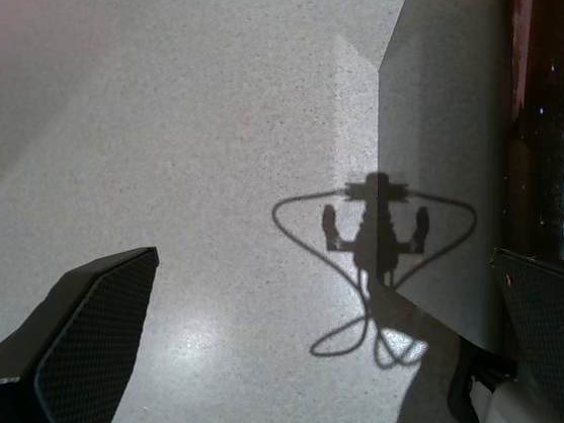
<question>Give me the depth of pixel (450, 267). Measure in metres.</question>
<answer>The camera sees pixel (450, 267) at a depth of 0.227 metres.</answer>
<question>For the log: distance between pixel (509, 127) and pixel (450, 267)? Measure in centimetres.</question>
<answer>In the real scene, pixel (509, 127) and pixel (450, 267) are separated by 9.0 centimetres, point to point.</answer>
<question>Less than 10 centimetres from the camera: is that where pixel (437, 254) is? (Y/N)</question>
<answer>N</answer>
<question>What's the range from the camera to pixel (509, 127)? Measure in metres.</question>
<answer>Pixel (509, 127) is at a depth of 0.169 metres.</answer>
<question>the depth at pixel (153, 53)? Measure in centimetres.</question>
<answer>Seen from the camera, pixel (153, 53) lies at a depth of 62.2 centimetres.</answer>
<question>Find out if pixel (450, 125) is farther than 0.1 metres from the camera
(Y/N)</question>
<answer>Y</answer>
